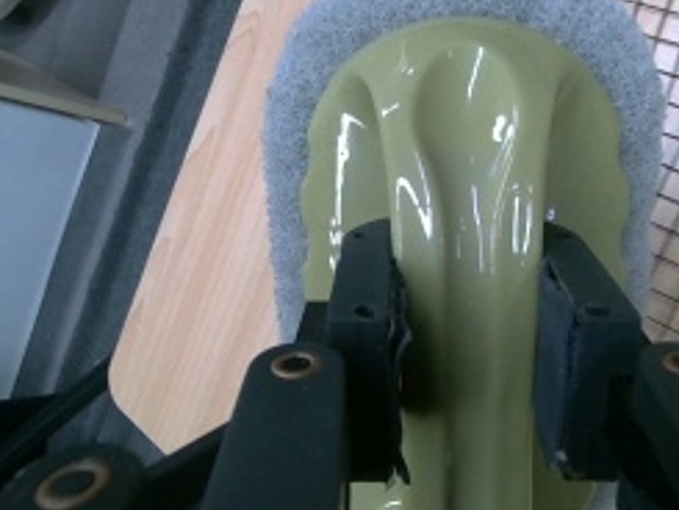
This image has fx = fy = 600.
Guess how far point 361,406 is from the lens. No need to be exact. I'd say 0.08 m.
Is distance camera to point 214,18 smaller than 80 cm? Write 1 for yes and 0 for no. 0
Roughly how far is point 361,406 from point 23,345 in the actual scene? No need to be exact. Around 1.53 m, point to point.
